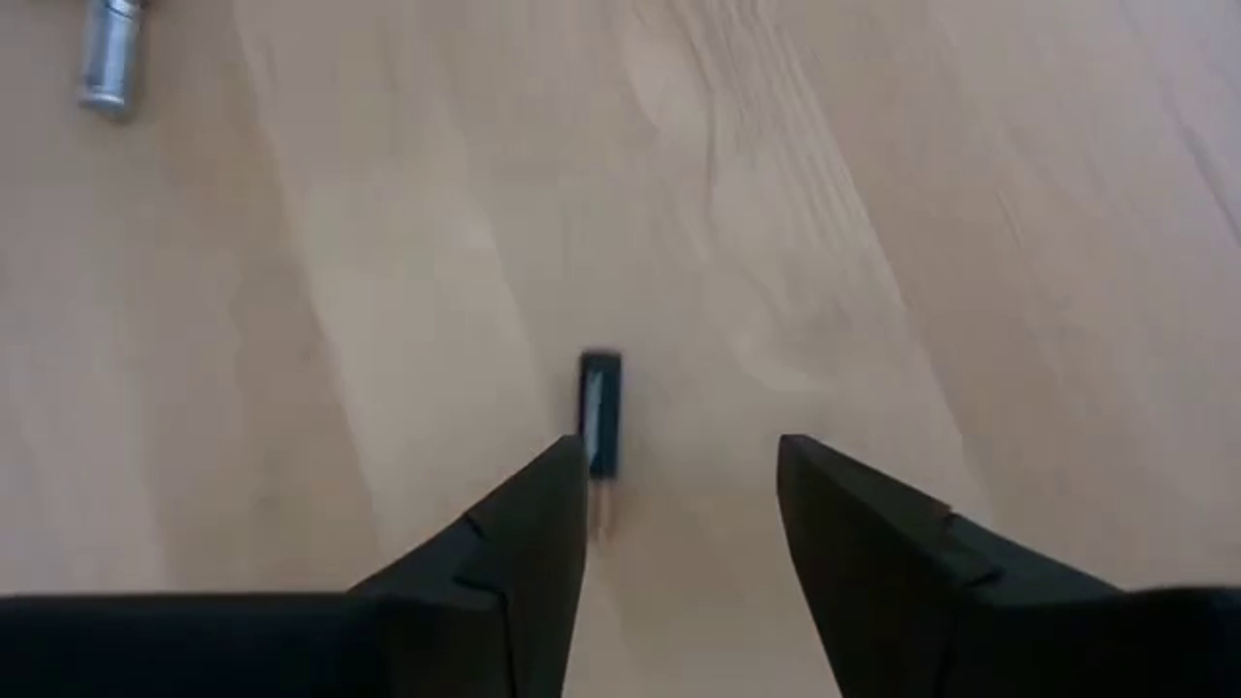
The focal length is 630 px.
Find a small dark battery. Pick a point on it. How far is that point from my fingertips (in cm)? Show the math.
Where the fingertips would meet: pixel (685, 459), depth ≈ 10.9 cm
Small dark battery: pixel (604, 412), depth ≈ 15.2 cm
Ahead = object depth - fingertip depth = 15.2 - 10.9 = 4.3 cm
Right of the fingertips ≈ -1.5 cm
Down from the fingertips ≈ -0.4 cm
Straight-line distance = sqrt(ahead^2 + right^2 + down^2) = sqrt(4.3^2 + (-1.5)^2 + (-0.4)^2) = 4.6 cm
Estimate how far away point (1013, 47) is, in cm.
18.2
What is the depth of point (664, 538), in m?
0.150
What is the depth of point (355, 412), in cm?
15.2
